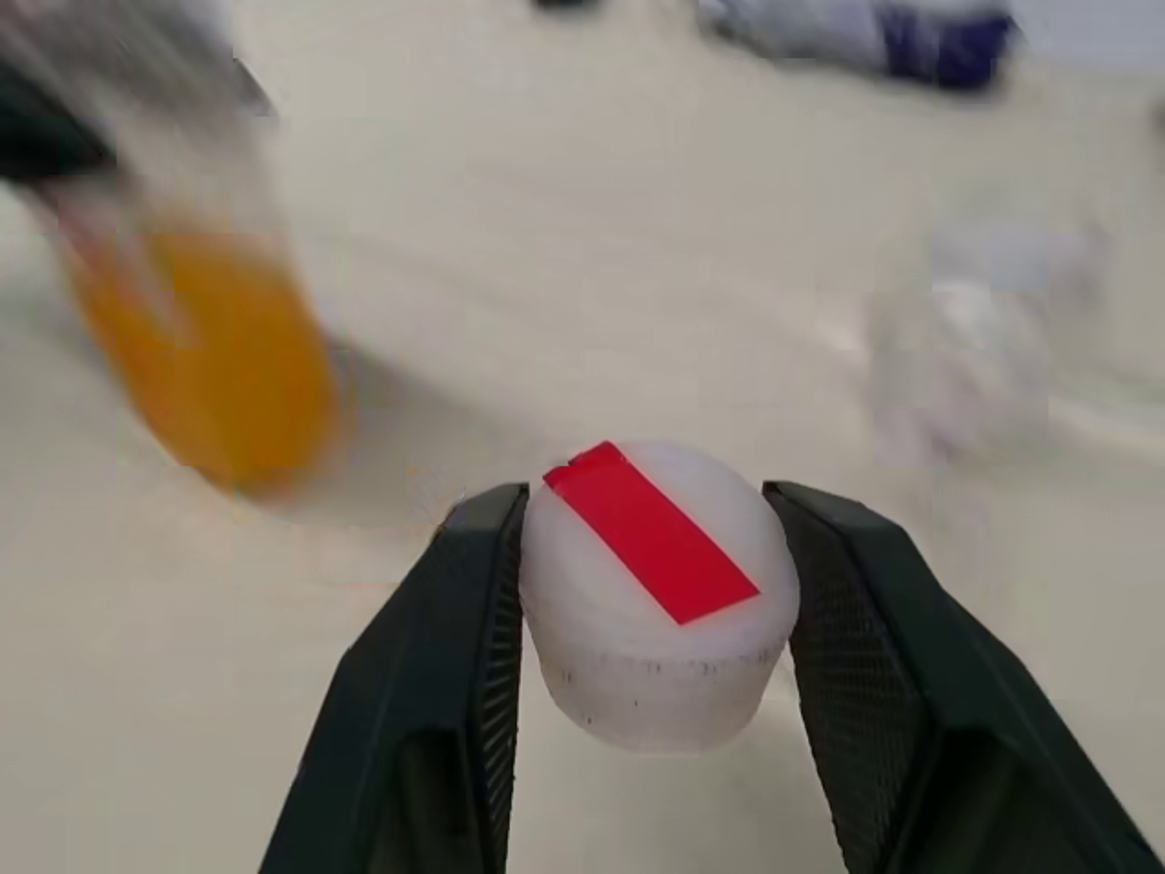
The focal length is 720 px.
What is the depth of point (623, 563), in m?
0.080
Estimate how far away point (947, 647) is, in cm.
6.3
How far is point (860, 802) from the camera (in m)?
0.068
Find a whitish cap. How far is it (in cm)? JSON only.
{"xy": [654, 590], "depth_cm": 7.8}
